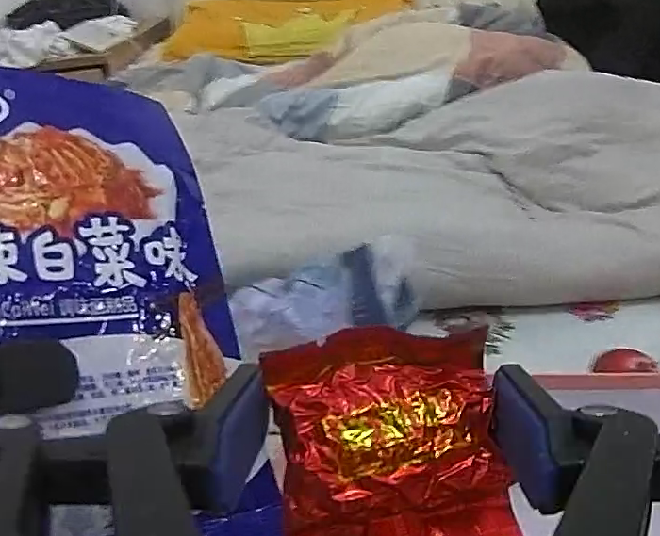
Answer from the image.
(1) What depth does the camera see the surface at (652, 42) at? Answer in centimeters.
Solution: about 106.0 centimeters
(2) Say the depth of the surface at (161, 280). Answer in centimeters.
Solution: about 21.5 centimeters
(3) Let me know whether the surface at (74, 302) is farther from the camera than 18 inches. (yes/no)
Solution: no
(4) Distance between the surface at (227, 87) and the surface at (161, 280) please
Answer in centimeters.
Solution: about 116.4 centimeters
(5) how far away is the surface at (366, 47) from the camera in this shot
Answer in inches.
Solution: about 47.0 inches
